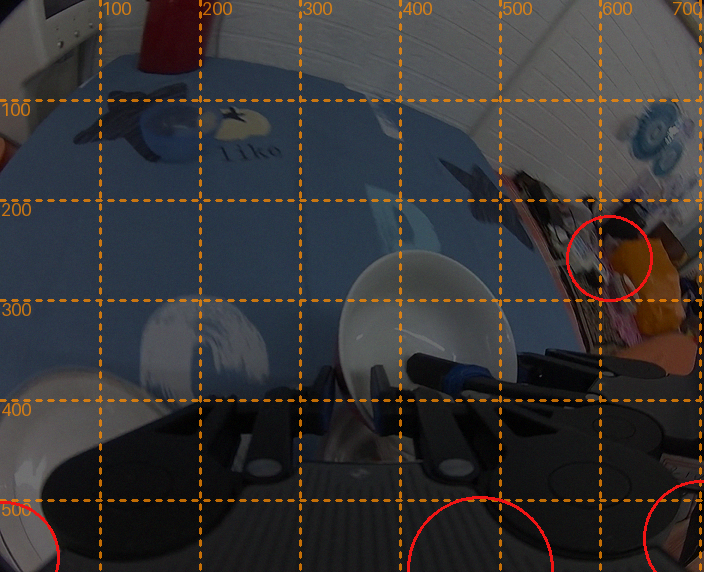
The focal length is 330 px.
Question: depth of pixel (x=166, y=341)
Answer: 21.9 centimetres

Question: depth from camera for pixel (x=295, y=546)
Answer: 3.9 centimetres

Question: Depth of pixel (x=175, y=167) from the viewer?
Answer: 30.8 centimetres

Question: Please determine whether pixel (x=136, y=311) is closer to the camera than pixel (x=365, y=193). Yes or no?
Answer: Yes

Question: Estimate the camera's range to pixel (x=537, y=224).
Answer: 83.5 centimetres

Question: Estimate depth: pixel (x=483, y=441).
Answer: 7.6 centimetres

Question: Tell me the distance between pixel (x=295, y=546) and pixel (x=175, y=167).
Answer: 38.2 centimetres

